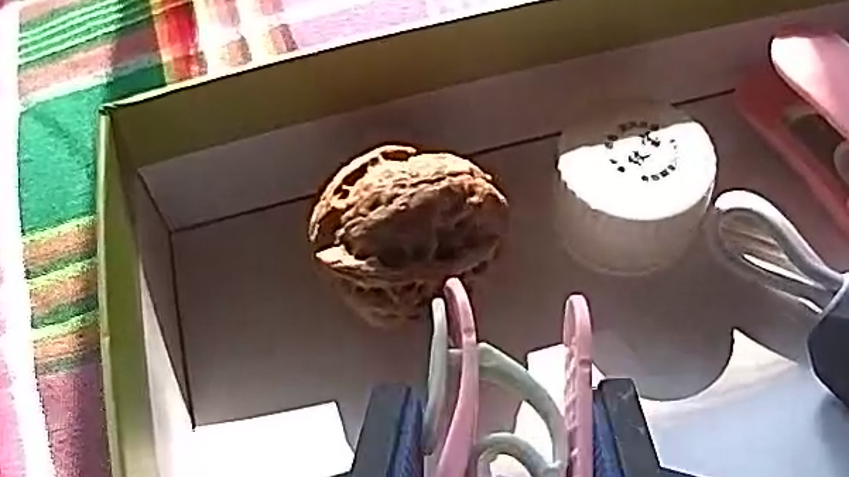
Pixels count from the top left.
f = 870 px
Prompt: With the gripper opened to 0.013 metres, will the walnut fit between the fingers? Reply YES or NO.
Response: NO

